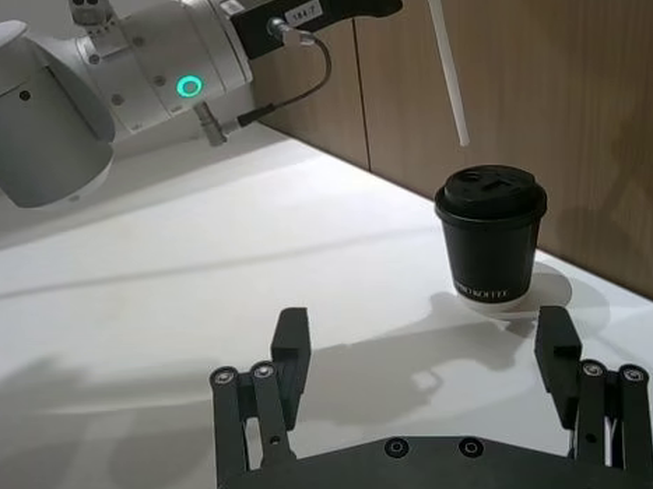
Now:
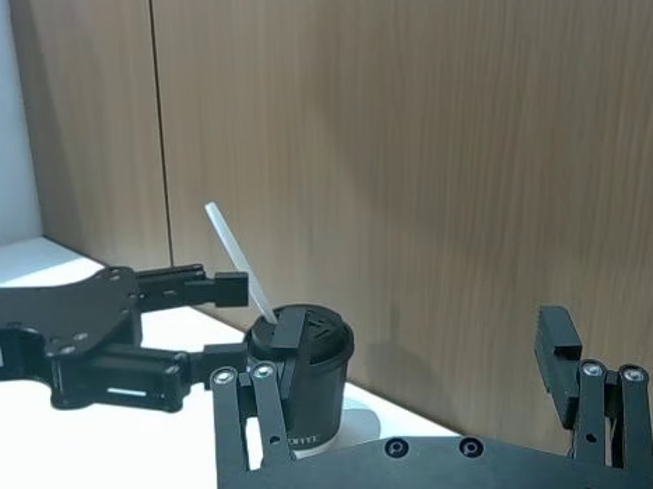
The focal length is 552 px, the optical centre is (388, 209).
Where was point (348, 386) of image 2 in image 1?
[538, 250]
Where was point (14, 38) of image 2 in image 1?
out of view
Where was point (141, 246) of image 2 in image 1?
[340, 129]
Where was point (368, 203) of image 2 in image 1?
[564, 57]
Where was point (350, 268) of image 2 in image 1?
[542, 131]
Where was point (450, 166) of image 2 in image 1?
out of view
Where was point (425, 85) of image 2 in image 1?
out of view
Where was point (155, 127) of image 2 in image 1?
hidden
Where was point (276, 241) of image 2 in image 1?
[465, 107]
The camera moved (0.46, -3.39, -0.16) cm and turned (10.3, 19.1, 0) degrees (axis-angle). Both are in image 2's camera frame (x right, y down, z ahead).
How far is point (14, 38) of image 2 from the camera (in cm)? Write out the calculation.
Same point in image 1: out of view, so can't triangulate
Estimated depth ~ 79.9 cm
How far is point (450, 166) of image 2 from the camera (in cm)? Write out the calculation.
Same point in image 1: out of view, so can't triangulate
Estimated depth ~ 42.6 cm
